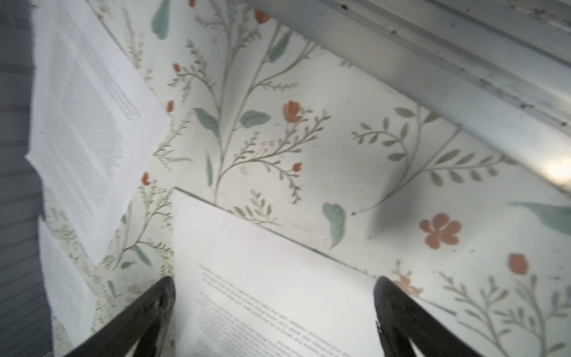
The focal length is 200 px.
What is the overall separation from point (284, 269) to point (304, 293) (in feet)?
0.07

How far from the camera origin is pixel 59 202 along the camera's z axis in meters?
0.32

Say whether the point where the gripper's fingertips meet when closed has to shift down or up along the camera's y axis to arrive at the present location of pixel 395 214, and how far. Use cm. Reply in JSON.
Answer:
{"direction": "up", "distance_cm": 3.1}

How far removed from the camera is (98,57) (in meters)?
0.19

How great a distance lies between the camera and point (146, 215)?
211 mm

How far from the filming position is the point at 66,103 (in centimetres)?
23.4

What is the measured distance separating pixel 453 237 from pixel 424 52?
3.17 inches

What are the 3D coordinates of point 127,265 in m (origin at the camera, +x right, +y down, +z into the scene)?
(-0.192, 0.111, 0.260)

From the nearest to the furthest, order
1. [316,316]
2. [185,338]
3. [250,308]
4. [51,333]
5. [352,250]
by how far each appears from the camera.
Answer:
[352,250] → [316,316] → [250,308] → [185,338] → [51,333]

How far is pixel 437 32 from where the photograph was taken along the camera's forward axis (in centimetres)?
8.5

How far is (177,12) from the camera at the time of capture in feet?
0.45

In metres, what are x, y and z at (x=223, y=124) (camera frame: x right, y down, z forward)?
(-0.036, -0.033, 0.140)

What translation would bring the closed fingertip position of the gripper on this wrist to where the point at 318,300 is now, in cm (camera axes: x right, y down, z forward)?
(3.0, 3.0, 4.2)

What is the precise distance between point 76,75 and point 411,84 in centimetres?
30.3

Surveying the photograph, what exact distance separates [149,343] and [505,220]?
153 millimetres

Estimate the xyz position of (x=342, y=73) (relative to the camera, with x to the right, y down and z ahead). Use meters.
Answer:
(0.033, -0.047, 0.100)

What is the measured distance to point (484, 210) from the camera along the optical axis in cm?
8.7

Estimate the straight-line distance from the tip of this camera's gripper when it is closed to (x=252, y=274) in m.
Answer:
0.07

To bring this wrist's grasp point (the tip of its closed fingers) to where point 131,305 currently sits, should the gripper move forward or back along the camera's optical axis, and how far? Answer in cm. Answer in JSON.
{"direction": "back", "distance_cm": 2.2}

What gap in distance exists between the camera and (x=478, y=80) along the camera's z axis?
0.08 metres

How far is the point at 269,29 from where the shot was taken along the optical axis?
0.11 m

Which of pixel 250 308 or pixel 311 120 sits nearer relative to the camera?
pixel 311 120

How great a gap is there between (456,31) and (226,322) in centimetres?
24.8

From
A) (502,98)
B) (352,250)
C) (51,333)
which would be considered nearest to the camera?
(502,98)

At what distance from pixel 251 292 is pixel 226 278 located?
26 mm

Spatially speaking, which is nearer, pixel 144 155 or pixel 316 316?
pixel 316 316

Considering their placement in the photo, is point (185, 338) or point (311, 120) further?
point (185, 338)
